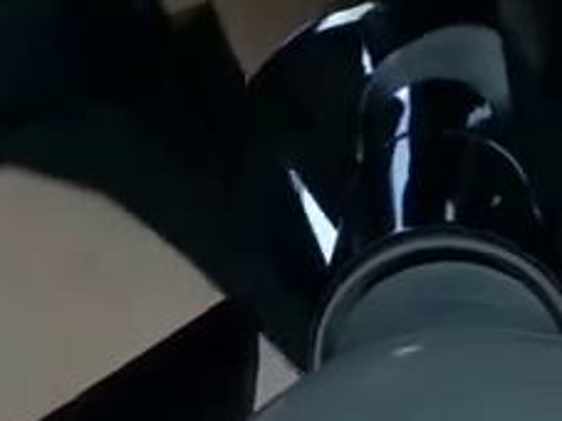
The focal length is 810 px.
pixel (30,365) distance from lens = 0.218 m
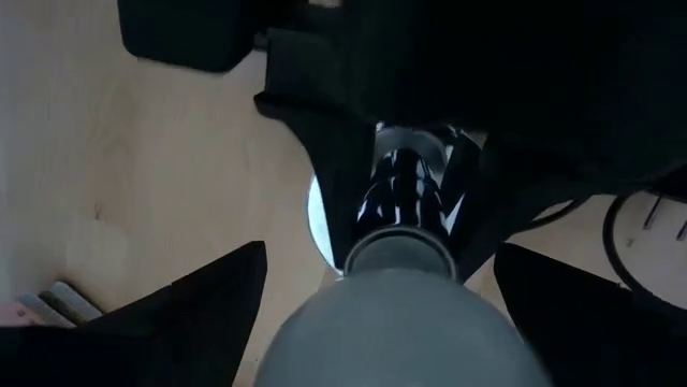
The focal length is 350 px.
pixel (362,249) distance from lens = 0.112 m
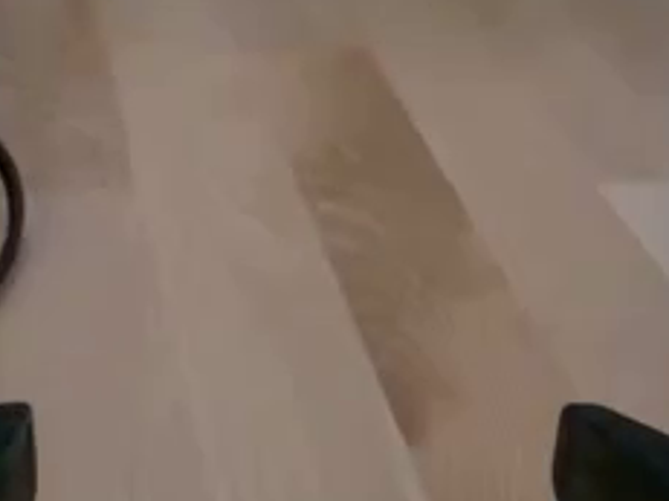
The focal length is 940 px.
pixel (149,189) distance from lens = 0.244 m
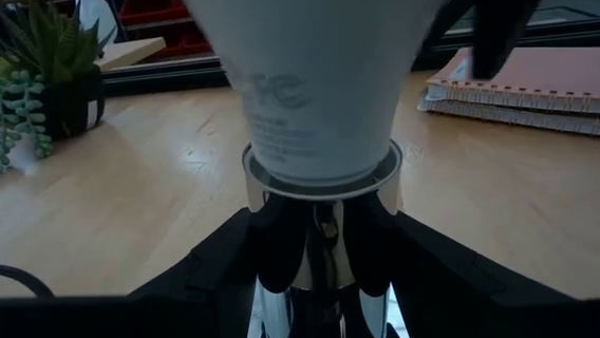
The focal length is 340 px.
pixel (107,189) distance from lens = 0.239 m
